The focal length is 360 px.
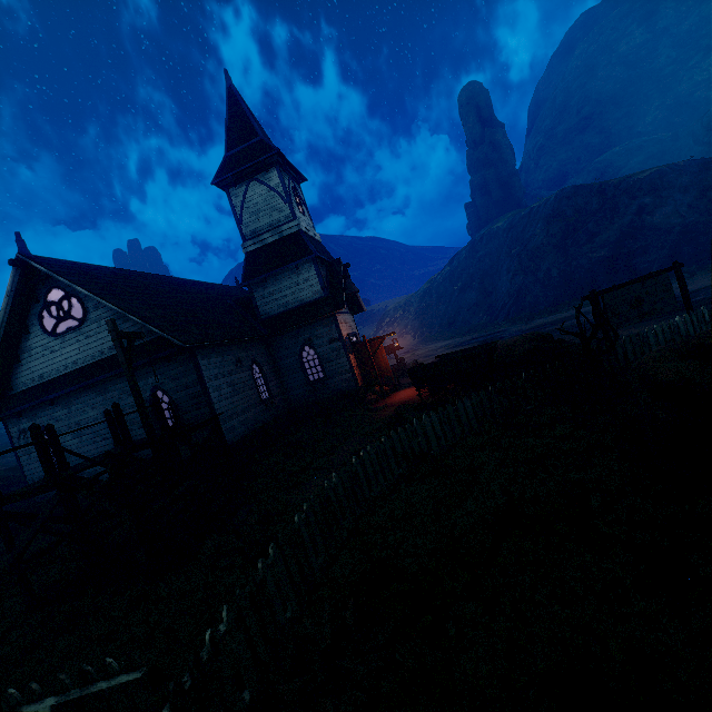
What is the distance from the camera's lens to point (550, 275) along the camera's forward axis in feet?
122

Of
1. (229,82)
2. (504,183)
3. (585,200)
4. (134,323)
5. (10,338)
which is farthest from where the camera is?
(504,183)

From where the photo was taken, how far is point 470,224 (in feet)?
240

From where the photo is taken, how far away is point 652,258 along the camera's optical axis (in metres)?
30.0

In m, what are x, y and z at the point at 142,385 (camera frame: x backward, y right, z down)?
(-13.73, -8.21, 1.14)

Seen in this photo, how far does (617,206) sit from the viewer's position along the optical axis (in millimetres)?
34312

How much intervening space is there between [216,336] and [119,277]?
6052 mm

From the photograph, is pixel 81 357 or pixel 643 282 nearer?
pixel 643 282

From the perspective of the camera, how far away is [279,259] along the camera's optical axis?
18.3 m

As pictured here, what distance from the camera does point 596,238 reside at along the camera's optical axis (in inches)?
1359

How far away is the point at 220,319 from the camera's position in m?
16.9

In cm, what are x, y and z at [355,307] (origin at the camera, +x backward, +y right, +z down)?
(-2211, -3, -301)

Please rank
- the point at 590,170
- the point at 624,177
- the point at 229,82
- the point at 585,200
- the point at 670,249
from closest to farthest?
the point at 229,82, the point at 670,249, the point at 624,177, the point at 585,200, the point at 590,170

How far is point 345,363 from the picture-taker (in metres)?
18.1

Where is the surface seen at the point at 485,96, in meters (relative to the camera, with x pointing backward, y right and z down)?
(-67.69, 24.64, -49.39)

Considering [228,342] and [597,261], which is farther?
[597,261]

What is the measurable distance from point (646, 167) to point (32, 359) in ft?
284

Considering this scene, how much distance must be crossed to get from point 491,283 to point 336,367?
126ft

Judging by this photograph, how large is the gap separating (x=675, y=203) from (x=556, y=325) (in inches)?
743

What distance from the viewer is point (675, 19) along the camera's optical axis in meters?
78.9

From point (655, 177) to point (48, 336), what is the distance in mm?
46742

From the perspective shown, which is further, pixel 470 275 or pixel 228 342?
pixel 470 275

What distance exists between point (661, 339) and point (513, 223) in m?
48.8
